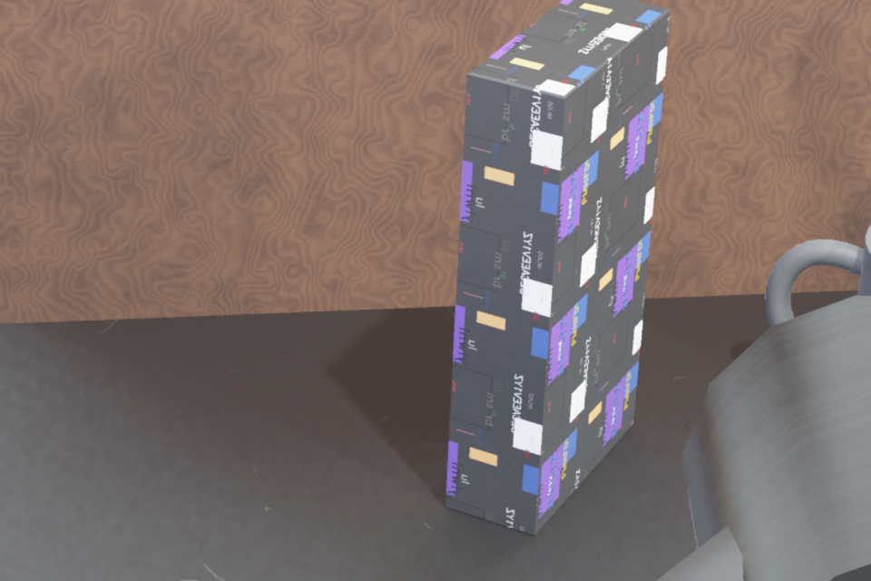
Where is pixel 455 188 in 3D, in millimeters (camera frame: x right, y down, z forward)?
(9, -46, 1172)

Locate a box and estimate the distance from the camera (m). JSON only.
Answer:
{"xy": [552, 255], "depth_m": 0.887}

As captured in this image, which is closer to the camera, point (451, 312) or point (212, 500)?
point (212, 500)

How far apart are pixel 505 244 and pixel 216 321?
21.3cm

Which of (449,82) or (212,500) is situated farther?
(449,82)

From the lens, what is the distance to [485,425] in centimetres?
93.2

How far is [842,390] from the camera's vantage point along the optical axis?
59.6 centimetres

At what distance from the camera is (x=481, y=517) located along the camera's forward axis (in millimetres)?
951

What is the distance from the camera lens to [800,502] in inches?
22.42

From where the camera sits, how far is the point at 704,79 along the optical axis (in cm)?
116.4

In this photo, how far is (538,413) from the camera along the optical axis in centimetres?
91.9

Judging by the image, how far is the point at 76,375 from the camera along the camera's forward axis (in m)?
1.030

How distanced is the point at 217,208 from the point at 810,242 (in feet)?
0.948

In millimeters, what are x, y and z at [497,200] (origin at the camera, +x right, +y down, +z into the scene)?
(21, -31, 888)

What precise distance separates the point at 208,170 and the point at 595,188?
0.290m

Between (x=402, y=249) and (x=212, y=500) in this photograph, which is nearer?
(x=212, y=500)

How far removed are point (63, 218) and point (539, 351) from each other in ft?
1.051

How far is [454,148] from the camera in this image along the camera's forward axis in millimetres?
1162
